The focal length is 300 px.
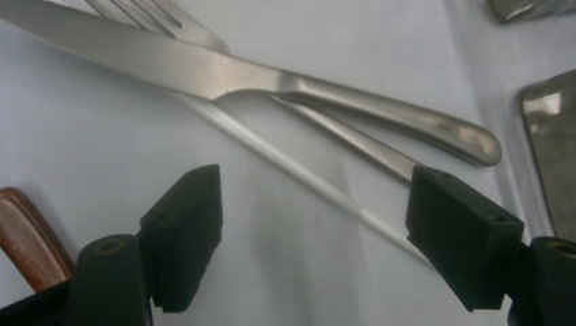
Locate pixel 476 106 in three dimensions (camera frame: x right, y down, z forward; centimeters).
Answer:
(9.6, -2.9, 14.9)

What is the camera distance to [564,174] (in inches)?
5.35

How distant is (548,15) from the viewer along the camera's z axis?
15.2cm

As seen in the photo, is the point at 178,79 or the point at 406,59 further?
the point at 406,59

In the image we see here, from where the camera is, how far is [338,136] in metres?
0.13

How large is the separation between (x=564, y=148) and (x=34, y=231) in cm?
22.4

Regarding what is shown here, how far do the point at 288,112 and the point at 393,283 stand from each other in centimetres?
9.3

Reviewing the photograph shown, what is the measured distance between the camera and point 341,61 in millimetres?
140

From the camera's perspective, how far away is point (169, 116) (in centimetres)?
12.6

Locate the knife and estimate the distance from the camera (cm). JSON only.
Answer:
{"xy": [271, 75], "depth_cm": 12.1}

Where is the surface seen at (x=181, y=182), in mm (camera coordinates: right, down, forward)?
(-31, 6, 85)

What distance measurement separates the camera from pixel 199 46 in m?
0.12

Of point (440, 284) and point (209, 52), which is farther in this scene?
point (440, 284)

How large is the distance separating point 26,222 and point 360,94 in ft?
0.46

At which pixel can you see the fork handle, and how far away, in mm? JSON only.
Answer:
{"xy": [352, 143], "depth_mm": 133}

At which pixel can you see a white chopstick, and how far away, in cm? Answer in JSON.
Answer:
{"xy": [306, 179], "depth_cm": 13.3}

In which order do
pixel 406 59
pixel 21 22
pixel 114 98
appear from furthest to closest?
pixel 406 59 > pixel 114 98 > pixel 21 22

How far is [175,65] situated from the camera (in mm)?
112

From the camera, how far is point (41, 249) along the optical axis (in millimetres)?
109

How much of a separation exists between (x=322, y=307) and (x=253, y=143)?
0.08 m
